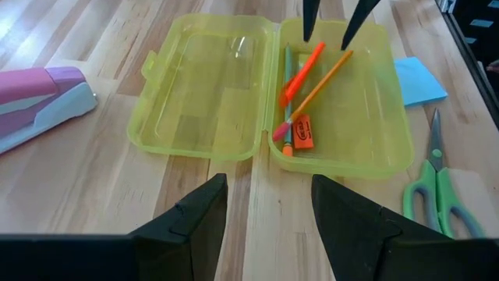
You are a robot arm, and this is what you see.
- Straight-line from the fingertips, is the orange pencil at pixel (321, 80) further than 100 millimeters away? Yes or no?
= Yes
- Does the teal pencil at pixel (288, 111) have to shift right to be in line with the gripper, which stays put? Yes or no?
= No
- The small orange eraser at pixel (303, 133) vs. the orange-red pen at pixel (303, 72): which is closer to the gripper fingertips?
= small orange eraser
- Picture the gripper moving 320 millimeters forward the way it points: would its fingertips end up short of the teal pencil at pixel (288, 111)? Yes or no?
= No
